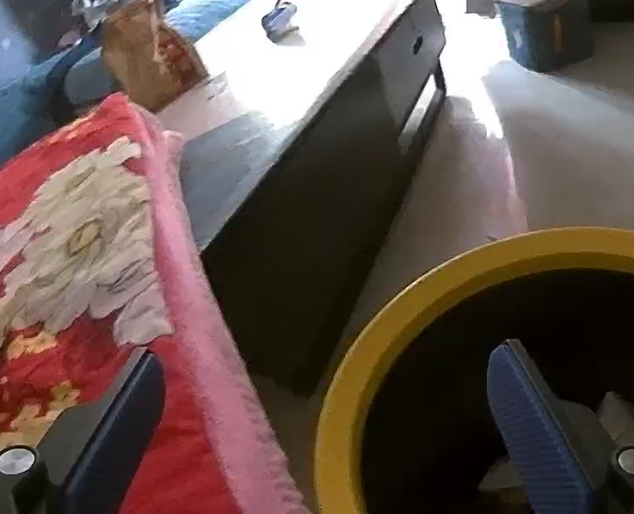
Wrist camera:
Q1. Tell me the distance between the surface at (x=46, y=275) and the surface at (x=32, y=23).
a) 157 cm
b) 83 cm
c) 296 cm
d) 558 cm
A1. c)

Q2. Identify whichever of the surface at (x=32, y=23) and the surface at (x=451, y=104) lies farther from the camera.
a) the surface at (x=32, y=23)
b) the surface at (x=451, y=104)
A2. a)

Q3. How far apart, point to point, are the surface at (x=432, y=379) and the surface at (x=466, y=225)?
a) 133 cm
b) 87 cm
c) 203 cm
A3. b)

Q4. The surface at (x=399, y=210) — depth?
a) 128 cm
b) 220 cm
A4. a)

Q5. Need to know if the surface at (x=466, y=225) is further from the camera than the surface at (x=193, y=404).
a) Yes
b) No
A5. a)

Q6. I need to know if the surface at (x=46, y=275) is closer than 90 cm to the camera.
a) No
b) Yes
A6. b)

